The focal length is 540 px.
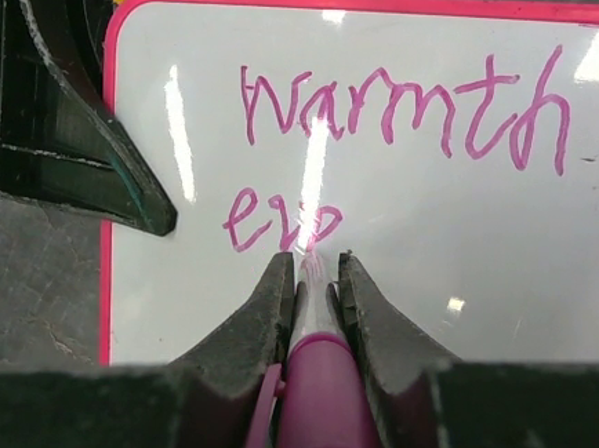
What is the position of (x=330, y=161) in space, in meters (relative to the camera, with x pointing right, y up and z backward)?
(0.012, 0.024, -0.204)

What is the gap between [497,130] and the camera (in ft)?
0.578

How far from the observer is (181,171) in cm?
23.3

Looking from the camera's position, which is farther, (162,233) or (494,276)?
(162,233)

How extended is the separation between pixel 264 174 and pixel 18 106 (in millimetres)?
114

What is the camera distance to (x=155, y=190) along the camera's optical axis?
23.4 centimetres

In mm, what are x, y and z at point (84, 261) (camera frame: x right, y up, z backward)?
(-156, -27, -402)

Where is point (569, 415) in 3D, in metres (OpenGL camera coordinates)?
(0.017, -0.012, -0.033)

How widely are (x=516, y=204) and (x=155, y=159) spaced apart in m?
0.150

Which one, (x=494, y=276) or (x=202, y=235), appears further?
(x=202, y=235)

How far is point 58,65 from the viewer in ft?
0.736

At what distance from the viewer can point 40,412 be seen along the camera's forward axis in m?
0.034

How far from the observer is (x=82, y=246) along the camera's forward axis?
1.339ft

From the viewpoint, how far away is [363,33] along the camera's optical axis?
190mm

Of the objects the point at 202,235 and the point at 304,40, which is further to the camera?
the point at 202,235

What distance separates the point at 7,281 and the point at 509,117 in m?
0.382

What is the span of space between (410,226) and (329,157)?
4.0 centimetres

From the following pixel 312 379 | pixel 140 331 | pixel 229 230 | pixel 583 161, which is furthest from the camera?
pixel 140 331

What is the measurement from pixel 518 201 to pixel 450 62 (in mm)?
52

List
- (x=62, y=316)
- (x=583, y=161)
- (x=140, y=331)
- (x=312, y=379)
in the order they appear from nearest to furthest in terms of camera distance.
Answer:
(x=312, y=379)
(x=583, y=161)
(x=140, y=331)
(x=62, y=316)

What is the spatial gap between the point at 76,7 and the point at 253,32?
0.092m

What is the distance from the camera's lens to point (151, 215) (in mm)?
235

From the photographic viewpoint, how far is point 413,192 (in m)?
0.192
